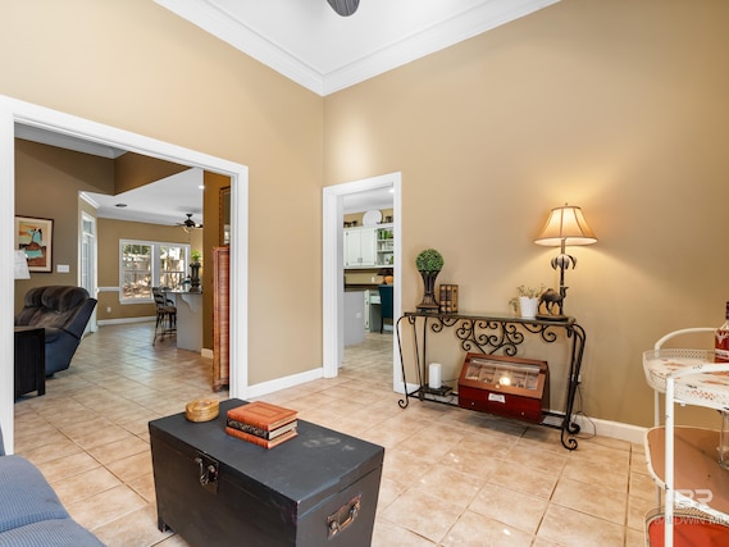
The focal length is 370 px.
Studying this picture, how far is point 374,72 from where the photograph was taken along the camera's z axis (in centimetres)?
384

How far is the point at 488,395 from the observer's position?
2710mm

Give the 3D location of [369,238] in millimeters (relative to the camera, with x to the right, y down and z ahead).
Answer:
(97, -765, 8219)

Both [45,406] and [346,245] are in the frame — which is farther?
[346,245]

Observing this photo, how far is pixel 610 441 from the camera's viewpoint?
262 centimetres

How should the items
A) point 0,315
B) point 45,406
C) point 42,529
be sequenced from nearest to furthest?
point 42,529
point 0,315
point 45,406

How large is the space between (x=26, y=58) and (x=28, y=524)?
2.55 meters

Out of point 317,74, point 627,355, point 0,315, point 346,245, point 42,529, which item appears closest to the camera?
point 42,529

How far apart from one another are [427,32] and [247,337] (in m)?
3.26

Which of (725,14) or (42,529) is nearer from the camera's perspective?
(42,529)

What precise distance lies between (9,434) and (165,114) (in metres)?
2.35

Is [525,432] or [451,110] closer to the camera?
[525,432]

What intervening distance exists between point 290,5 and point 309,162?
144 centimetres

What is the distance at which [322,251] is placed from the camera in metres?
4.25

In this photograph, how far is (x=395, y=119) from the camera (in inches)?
146

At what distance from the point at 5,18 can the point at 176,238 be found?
9.00 metres

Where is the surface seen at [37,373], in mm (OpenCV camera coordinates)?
(-3160, 964, 3489)

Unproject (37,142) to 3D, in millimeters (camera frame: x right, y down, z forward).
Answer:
(-5160, -2062, 5696)

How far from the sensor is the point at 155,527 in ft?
5.53

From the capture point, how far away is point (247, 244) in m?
3.47

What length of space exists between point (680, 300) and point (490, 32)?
2515 mm

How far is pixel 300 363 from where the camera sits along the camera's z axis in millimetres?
3998

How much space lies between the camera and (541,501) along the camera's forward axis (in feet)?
6.34
